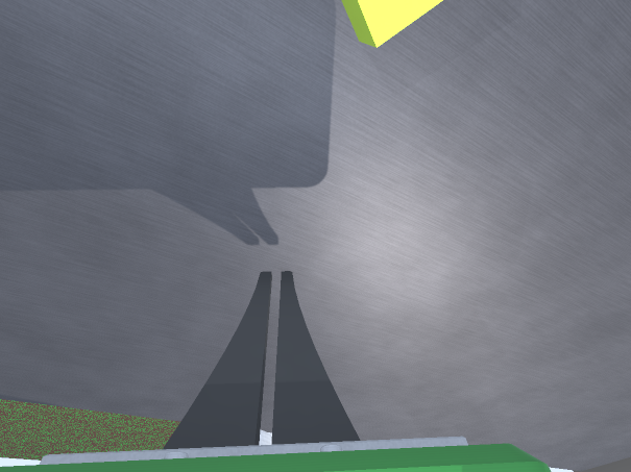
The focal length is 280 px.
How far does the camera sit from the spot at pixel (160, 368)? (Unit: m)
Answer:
0.202 m
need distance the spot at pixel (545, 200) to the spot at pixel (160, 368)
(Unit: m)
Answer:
0.256 m
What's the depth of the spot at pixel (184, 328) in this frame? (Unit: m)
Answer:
0.176 m
